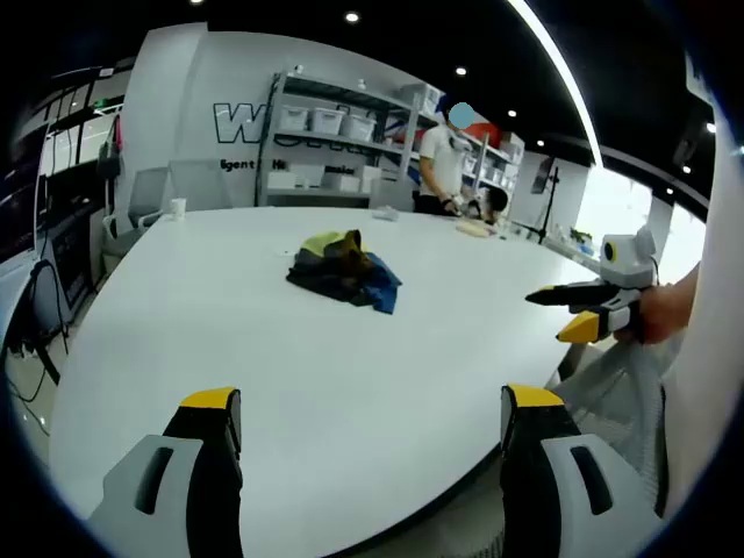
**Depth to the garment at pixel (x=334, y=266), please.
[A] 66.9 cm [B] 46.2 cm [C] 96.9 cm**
B

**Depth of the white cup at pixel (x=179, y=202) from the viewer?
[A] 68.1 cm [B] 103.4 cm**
A

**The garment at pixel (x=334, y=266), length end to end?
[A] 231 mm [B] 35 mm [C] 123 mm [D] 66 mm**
A

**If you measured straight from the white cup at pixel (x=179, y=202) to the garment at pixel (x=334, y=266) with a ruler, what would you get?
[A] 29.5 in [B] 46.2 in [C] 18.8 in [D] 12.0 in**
A

